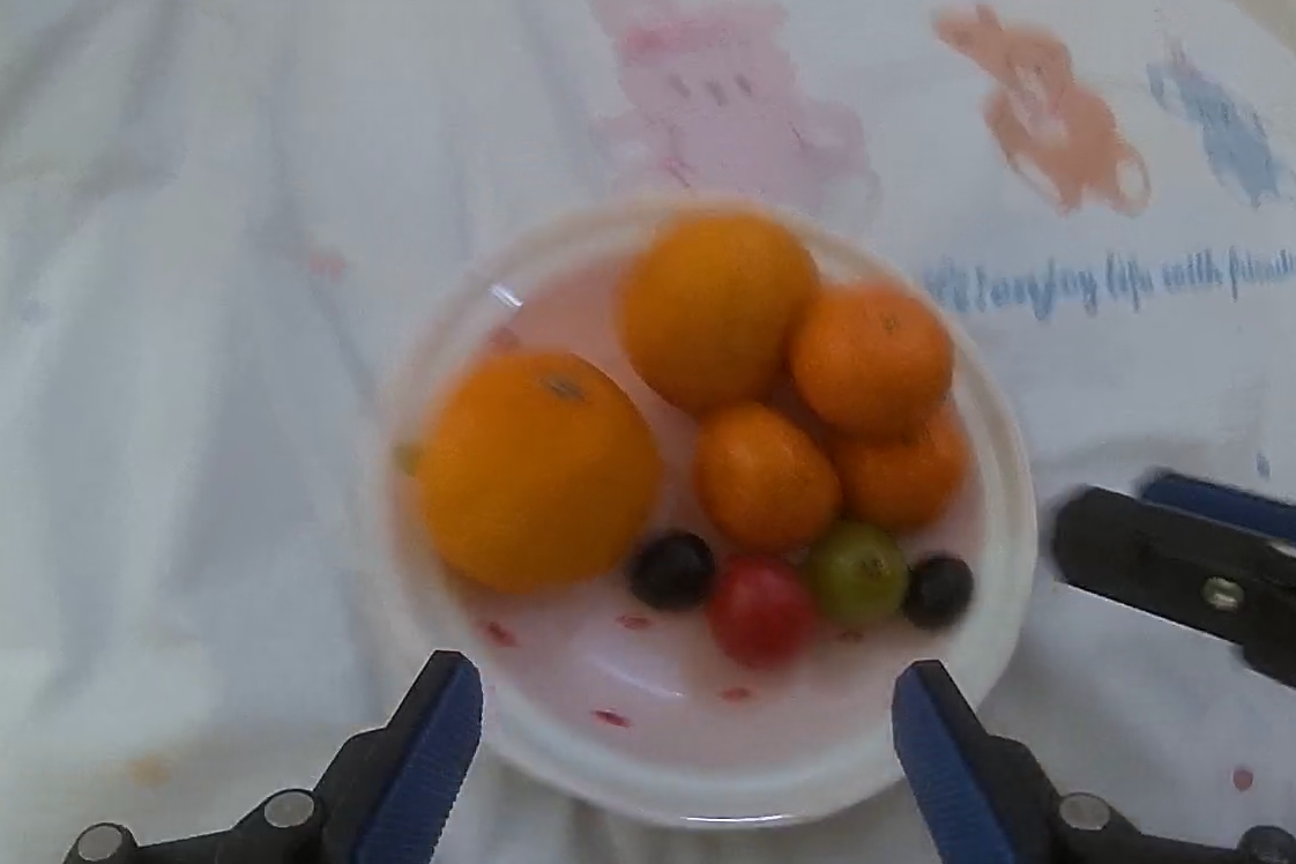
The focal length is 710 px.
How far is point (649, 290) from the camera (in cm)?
18.8
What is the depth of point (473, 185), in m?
0.231
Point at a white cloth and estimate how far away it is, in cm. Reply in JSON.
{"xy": [318, 32], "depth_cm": 23.5}
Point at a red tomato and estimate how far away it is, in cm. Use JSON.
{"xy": [760, 617], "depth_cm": 18.5}
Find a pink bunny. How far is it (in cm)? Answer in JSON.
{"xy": [1056, 132], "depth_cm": 28.0}
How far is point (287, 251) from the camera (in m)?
0.207
